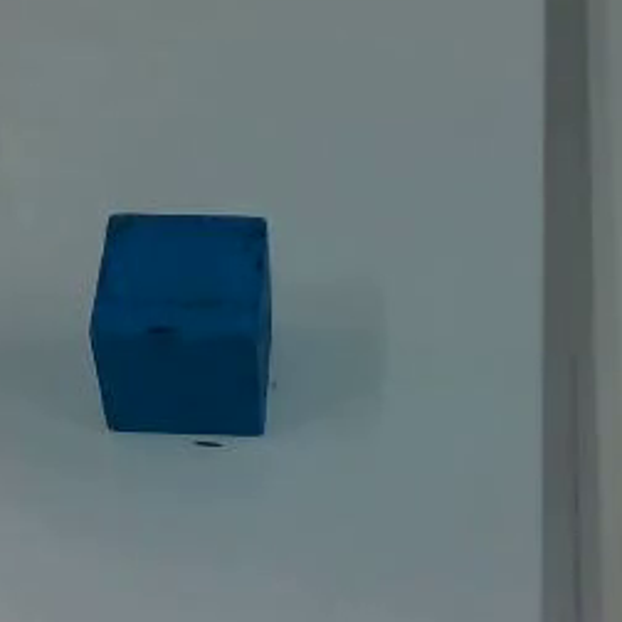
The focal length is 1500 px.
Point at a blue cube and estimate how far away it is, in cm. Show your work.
Location: (183, 309)
Opposite edges: (181, 215), (181, 433)
Apparent span = 433 - 215 = 218 px
True span ≈ 6.6 cm
Distance = focal length × true span / apparent span = 1500 × 6.6 / 218 = 45.4 cm
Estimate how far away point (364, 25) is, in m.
0.59
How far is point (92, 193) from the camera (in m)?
0.54
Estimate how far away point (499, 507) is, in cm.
43.9
